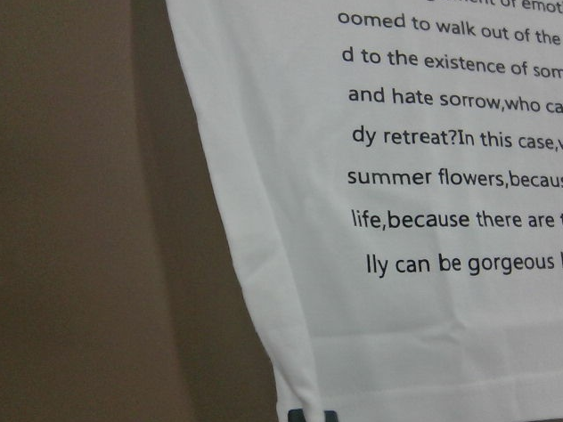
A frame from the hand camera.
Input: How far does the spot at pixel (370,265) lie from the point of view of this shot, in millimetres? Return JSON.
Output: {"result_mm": 203}
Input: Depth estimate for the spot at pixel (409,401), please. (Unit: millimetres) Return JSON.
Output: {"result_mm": 195}
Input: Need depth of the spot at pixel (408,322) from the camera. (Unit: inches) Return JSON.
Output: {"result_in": 7.9}
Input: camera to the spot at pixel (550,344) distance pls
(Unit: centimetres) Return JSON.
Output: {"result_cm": 21.4}
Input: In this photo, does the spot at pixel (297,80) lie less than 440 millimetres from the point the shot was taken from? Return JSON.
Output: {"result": true}
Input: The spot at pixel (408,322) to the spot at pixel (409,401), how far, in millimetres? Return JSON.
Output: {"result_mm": 36}
